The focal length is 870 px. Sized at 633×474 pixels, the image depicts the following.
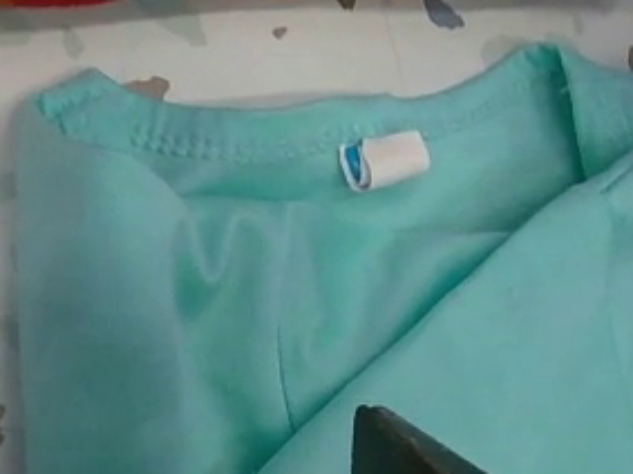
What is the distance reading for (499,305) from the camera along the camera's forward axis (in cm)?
23.8

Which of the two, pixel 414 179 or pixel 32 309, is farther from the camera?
pixel 414 179

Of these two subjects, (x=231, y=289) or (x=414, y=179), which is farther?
(x=414, y=179)

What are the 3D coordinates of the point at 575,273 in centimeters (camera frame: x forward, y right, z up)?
(25.3, 7.0, -1.0)

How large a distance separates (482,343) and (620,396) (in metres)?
0.060

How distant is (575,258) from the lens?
252 mm

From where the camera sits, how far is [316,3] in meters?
0.252

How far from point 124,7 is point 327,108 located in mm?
57

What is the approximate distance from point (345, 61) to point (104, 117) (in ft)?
0.265

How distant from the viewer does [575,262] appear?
25.2 cm

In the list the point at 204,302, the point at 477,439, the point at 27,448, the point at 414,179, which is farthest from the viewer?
the point at 414,179

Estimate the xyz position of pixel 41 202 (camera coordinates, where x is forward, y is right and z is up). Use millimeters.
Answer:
(183, -59, 8)

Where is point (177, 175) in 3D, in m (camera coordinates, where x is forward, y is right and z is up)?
(0.207, -0.033, 0.015)

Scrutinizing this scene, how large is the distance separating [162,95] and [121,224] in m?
0.048

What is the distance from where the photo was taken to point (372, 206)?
0.794 feet

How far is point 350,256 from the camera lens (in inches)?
9.18

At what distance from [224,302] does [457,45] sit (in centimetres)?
12.5

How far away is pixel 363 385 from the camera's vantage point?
0.708 ft

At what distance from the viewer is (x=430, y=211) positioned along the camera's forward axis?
26.0cm

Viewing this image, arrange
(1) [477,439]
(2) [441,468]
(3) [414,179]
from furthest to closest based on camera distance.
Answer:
(3) [414,179] → (1) [477,439] → (2) [441,468]

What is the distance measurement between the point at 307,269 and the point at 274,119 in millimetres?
38

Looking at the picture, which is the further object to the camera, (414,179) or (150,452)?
(414,179)

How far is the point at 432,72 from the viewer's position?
273 mm
